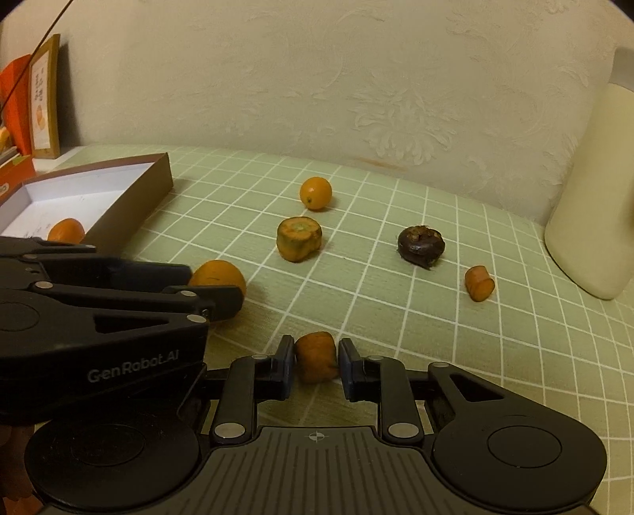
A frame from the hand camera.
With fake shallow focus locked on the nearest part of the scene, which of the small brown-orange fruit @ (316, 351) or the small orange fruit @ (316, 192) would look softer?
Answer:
the small orange fruit
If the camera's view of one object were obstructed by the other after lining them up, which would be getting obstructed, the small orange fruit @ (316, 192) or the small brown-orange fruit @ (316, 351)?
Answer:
the small orange fruit
